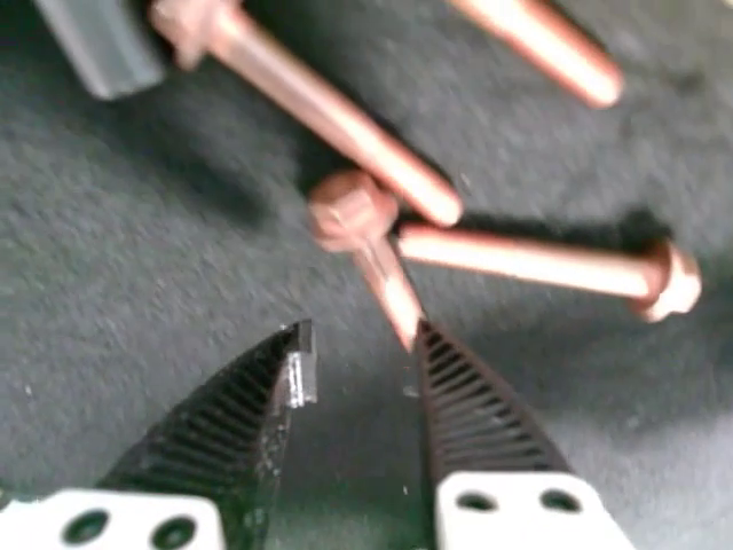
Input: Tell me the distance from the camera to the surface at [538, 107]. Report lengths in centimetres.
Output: 11.1cm
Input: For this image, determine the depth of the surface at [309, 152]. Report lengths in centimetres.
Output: 12.4cm
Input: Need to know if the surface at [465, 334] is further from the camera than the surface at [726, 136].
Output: yes
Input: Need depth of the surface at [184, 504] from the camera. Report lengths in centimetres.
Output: 7.5cm
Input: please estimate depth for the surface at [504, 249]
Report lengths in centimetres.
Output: 12.7cm
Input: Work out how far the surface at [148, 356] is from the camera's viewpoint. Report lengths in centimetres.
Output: 16.5cm
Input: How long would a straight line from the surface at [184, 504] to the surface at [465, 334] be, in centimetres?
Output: 9.2cm
